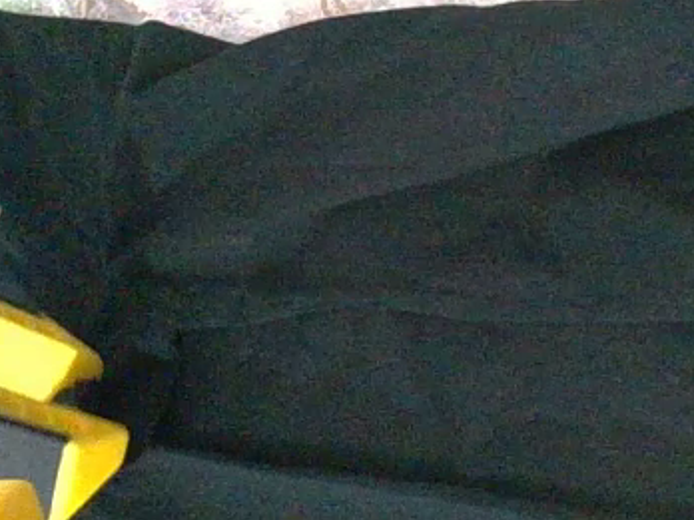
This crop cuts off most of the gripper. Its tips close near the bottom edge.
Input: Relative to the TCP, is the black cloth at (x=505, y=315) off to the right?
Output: Yep.
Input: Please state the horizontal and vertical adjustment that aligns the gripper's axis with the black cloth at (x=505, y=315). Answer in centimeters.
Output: Right: 2.7 cm and down: 6.4 cm.
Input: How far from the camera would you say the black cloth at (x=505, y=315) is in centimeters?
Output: ~25.1 cm.
